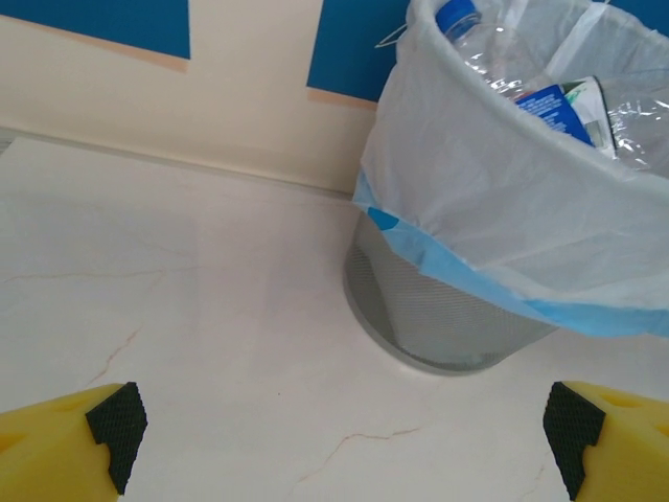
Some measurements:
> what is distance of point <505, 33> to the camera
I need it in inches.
12.6 inches
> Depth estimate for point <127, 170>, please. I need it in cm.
48.1 centimetres
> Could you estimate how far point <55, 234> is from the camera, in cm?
41.0 centimetres
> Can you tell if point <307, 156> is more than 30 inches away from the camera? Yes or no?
No
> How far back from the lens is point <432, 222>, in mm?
273 millimetres
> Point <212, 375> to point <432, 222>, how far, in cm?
23.3 centimetres
